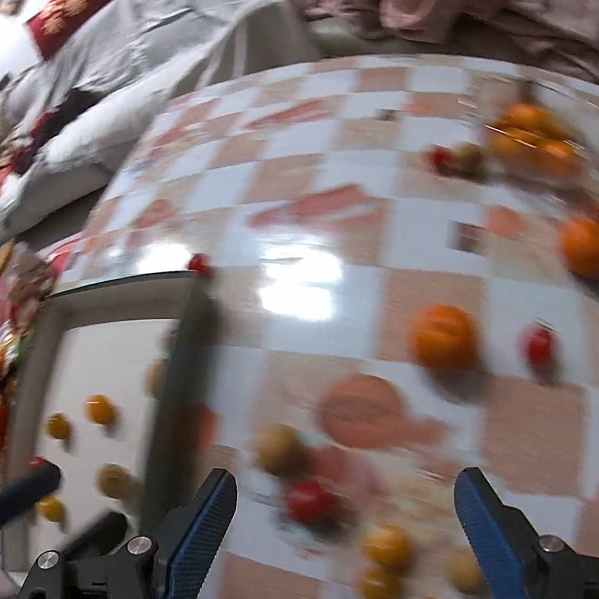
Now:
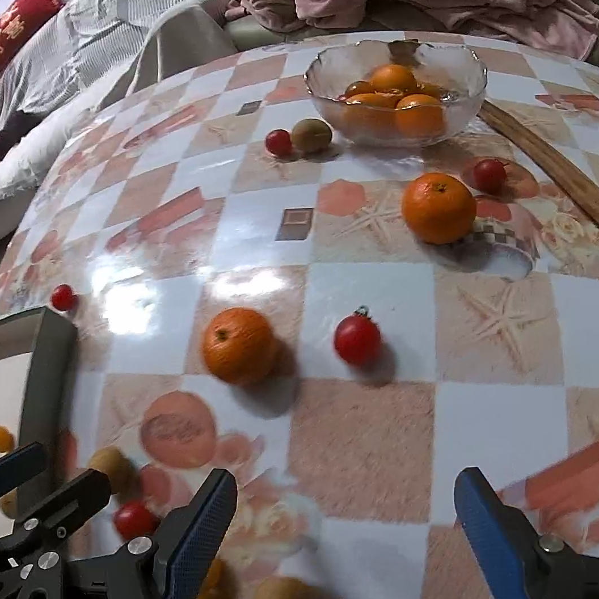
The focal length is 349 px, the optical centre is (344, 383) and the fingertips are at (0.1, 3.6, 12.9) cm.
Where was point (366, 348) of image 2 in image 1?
[547, 354]
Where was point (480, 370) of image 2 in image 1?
out of view
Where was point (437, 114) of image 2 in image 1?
[581, 166]
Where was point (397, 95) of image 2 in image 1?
[538, 137]
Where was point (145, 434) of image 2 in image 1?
[322, 414]
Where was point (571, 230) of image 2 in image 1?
out of view
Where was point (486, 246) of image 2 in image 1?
out of view
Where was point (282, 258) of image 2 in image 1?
[461, 267]
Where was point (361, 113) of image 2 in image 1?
[519, 149]
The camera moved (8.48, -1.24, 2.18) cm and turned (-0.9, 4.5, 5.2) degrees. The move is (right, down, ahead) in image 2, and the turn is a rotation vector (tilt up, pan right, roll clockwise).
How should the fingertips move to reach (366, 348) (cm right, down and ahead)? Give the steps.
Same point in image 1: (547, 354)
Lens distortion: too large to triangulate
Estimated depth ≈ 14.8 cm
Right of the camera = (x - centre x) × depth / focal length = (366 - 344) × 14.8 / 349 = 0.9 cm
Down from the camera = (y - centre y) × depth / focal length = (348 - 383) × 14.8 / 349 = -1.5 cm
Offset = (right, down, depth) - fingertips = (0.9, -1.5, 14.8) - (0.1, 3.6, 12.9) = (0.8, -5.1, 1.9) cm
Between the fingers? no
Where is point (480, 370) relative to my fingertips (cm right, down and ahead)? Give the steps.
Same point in image 1: out of view, so can't triangulate
Estimated depth ≈ 15.3 cm
Right of the camera ≈ 6.3 cm
Down from the camera ≈ -0.6 cm
Offset = (right, down, depth) - fingertips = (6.3, -0.6, 15.3) - (0.1, 3.6, 12.9) = (6.2, -4.2, 2.4) cm
Between the fingers? no
